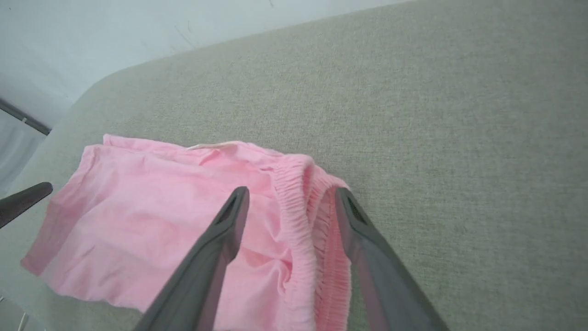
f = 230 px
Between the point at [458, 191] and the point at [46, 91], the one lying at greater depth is the point at [46, 91].
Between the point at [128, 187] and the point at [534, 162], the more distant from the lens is the point at [128, 187].
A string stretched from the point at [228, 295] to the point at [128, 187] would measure 6.7 in.
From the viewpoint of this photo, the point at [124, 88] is 16.5 in away.
